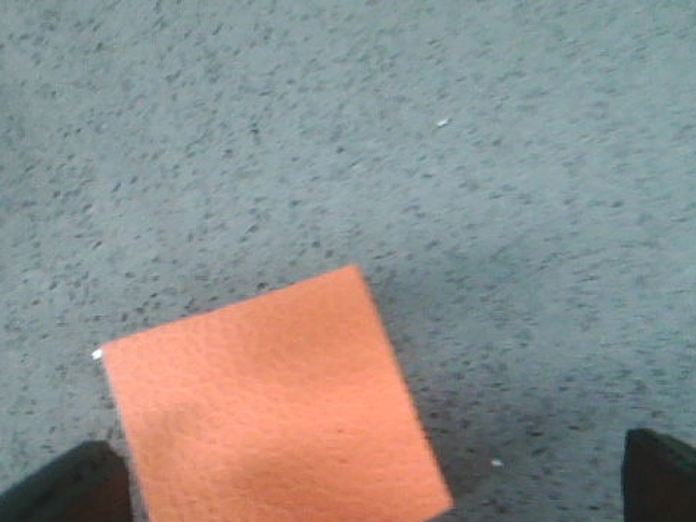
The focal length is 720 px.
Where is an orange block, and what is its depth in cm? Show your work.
Position in the image: (276, 438)
Opposite edges: (140, 483), (402, 381)
Size in pixels = sqrt((402 - 140)^2 + (483 - 381)^2) = 281 px
Actual size ≈ 5.8 cm
Depth = focal length * actual size / size in pixels = 720 * 5.8 / 281 = 14.9 cm
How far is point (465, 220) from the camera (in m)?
0.241
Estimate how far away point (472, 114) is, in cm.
25.5
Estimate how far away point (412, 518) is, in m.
0.148
